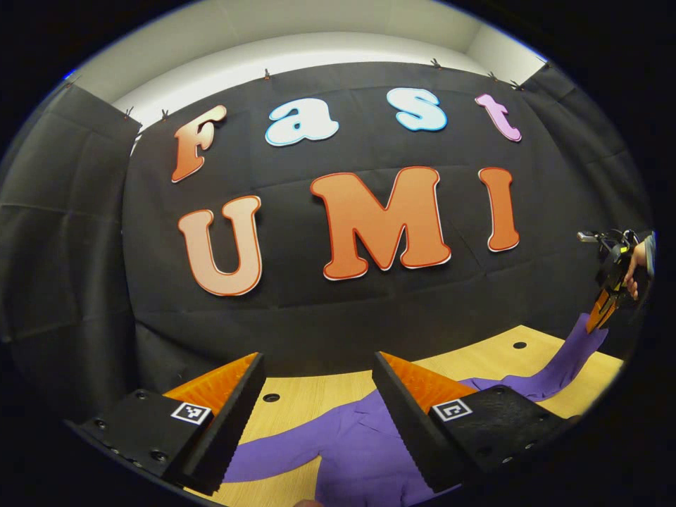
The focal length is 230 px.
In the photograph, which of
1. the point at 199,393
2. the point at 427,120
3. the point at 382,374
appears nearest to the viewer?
the point at 199,393

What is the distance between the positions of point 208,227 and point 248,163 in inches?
11.13

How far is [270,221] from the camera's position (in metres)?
0.653

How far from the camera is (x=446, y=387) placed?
89mm

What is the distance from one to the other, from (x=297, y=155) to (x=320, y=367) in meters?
0.802

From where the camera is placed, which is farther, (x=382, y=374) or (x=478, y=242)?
(x=478, y=242)

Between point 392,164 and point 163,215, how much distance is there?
34.55 inches

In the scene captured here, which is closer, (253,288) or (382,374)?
(382,374)

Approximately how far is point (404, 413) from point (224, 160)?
2.864ft

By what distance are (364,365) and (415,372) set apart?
2.201 ft

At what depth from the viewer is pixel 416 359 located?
674 millimetres

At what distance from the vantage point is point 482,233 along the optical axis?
627mm

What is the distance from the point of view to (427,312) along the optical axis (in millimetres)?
657

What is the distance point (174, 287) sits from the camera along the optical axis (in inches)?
27.09

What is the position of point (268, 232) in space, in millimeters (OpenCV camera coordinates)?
(-209, -75, 655)

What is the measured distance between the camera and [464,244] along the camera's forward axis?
62.9 centimetres

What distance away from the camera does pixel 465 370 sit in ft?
1.714

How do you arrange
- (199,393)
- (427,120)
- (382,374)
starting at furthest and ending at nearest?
1. (427,120)
2. (382,374)
3. (199,393)

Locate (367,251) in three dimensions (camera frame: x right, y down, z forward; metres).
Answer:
(0.086, -0.006, 0.643)

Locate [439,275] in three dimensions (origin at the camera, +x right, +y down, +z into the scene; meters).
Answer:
(0.315, 0.076, 0.647)

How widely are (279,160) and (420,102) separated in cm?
58.0

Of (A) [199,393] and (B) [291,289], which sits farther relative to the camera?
(B) [291,289]

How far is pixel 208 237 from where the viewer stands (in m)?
0.676
